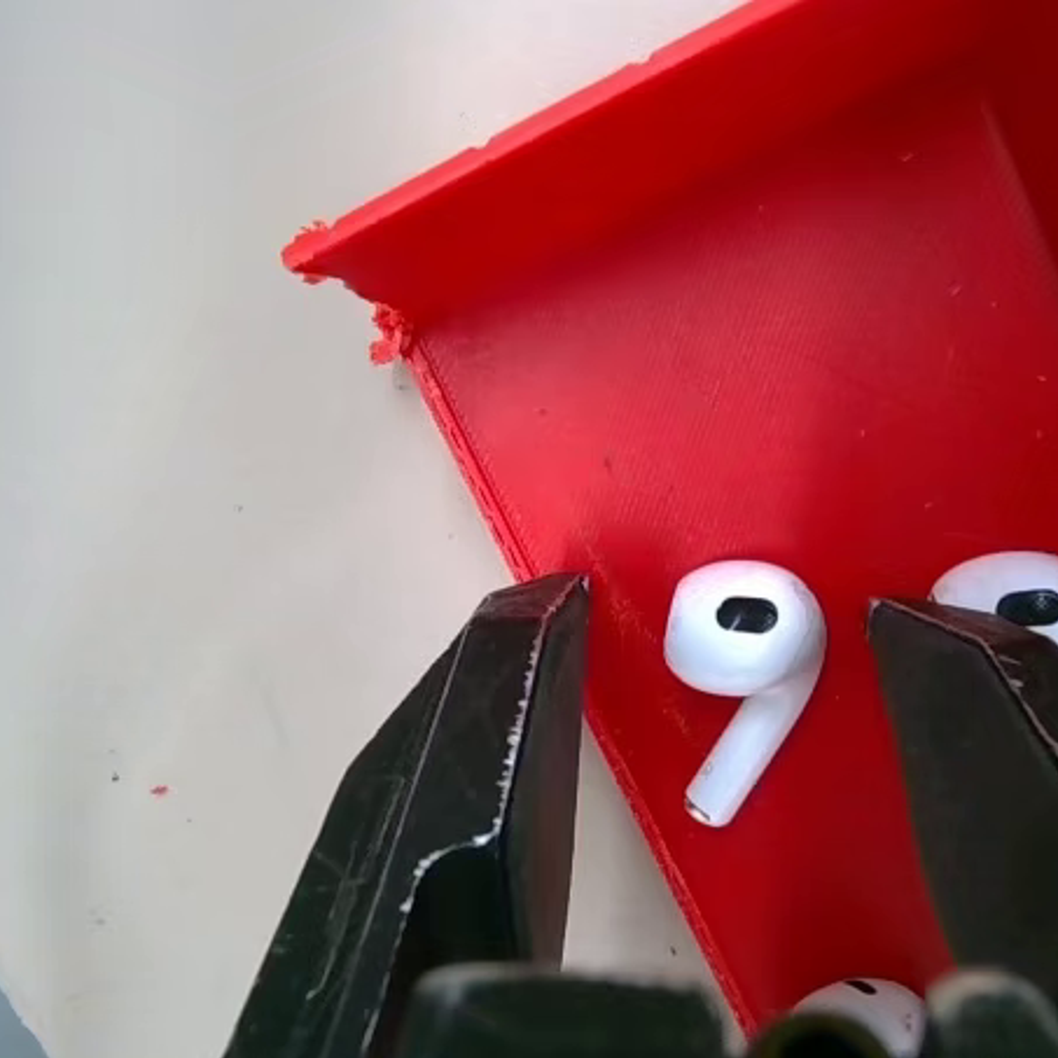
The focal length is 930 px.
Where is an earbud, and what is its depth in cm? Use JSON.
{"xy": [746, 631], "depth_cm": 10.1}
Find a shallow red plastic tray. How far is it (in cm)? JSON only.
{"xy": [860, 293], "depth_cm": 10.7}
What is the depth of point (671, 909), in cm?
11.2
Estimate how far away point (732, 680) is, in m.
0.10
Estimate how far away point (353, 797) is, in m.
0.07
